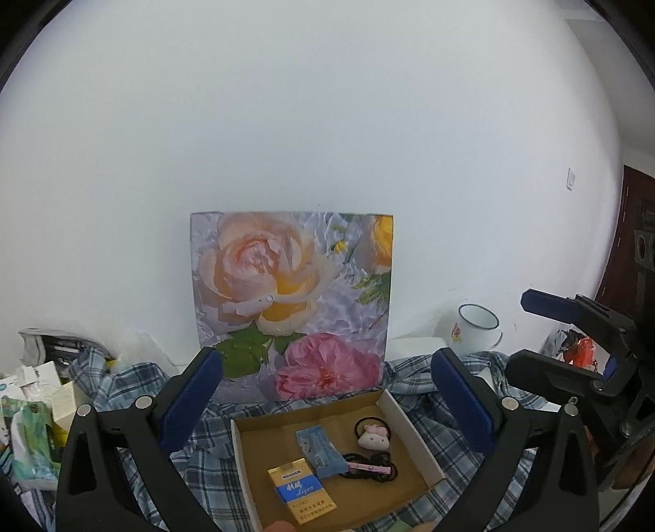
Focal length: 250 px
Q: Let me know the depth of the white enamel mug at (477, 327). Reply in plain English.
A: Around 45.7 cm.
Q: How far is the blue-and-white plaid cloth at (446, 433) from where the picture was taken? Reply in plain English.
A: 31.3 cm.
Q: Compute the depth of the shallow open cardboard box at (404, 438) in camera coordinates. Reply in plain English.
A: I'd say 30.8 cm.
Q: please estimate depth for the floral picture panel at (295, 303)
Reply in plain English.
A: The camera is 35.3 cm from the floral picture panel at (295, 303).
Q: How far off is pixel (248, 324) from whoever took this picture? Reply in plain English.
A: The depth is 34.0 cm.
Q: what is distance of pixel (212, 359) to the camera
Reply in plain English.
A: About 10.0 cm.
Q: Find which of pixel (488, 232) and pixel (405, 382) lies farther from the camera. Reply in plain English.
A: The farther one is pixel (488, 232).
